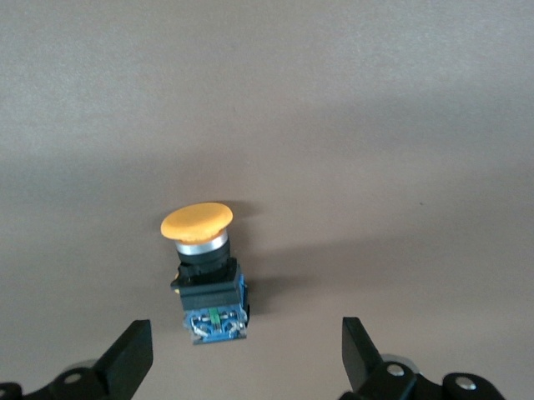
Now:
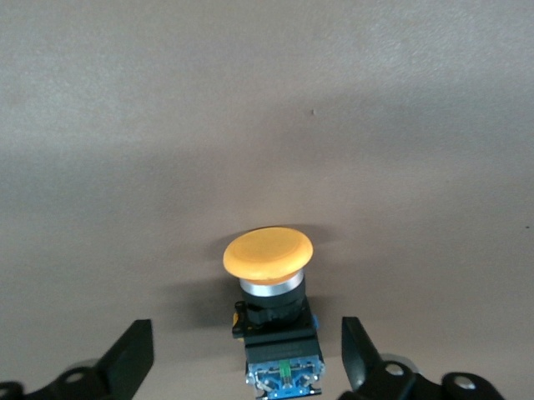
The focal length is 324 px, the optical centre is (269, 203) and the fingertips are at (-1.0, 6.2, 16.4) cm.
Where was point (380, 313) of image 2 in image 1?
[303, 276]
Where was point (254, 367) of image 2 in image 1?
[189, 314]
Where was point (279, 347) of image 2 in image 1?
[207, 297]
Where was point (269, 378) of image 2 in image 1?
[203, 324]
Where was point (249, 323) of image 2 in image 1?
[183, 278]
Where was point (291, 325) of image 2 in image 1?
[217, 279]
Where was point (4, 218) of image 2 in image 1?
out of view
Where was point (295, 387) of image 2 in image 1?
[224, 331]
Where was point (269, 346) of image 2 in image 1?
[200, 296]
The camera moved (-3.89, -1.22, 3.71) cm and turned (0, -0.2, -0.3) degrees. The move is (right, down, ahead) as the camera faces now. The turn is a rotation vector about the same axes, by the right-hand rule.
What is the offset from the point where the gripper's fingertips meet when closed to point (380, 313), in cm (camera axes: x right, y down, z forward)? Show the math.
In image 1: (303, 276)
Lens distortion: small
Without the rotation = (303, 276) rotated by (0, 0.2, 0.3) degrees = (304, 276)
Disparity in x = 304 - 380 = -76 px
Pixels from centre = 304 - 269 = 35 px
Depth = (focal length · move right - pixels from centre · move ahead) / disparity = (324 · (-3.89) - 35 · 3.71) / (-76) = (-1260.36 - 129.85) / (-76) = -1390.21 / (-76) = 18.3 cm
Right of the camera = (x - centre x) · depth / focal length = (380 - 269) · 18.3 / 324 = 6.3 cm
Down from the camera = (y - centre y) · depth / focal length = (313 - 203) · 18.3 / 324 = 6.2 cm
From the fingertips = (right, down, depth) - fingertips = (6.3, 6.2, 18.3) - (-1.0, 6.2, 16.4) = (7.3, 0.0, 1.9) cm
Between the fingers? no
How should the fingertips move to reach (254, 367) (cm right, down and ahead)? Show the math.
In image 1: (189, 314)
Lens distortion: small
Without the rotation = (189, 314) rotated by (0, 0.2, 0.3) degrees = (190, 313)
Disparity in x = 190 - 254 = -64 px
Pixels from centre = 190 - 269 = -79 px
Depth = (focal length · move right - pixels from centre · move ahead) / disparity = (324 · (-3.89) - (-79) · 3.71) / (-64) = (-1260.36 - (-293.09)) / (-64) = -967.27 / (-64) = 15.1 cm
Right of the camera = (x - centre x) · depth / focal length = (254 - 269) · 15.1 / 324 = -0.7 cm
Down from the camera = (y - centre y) · depth / focal length = (367 - 203) · 15.1 / 324 = 7.6 cm
From the fingertips = (right, down, depth) - fingertips = (-0.7, 7.6, 15.1) - (-1.0, 6.2, 16.4) = (0.3, 1.4, -1.3) cm
Between the fingers? maybe
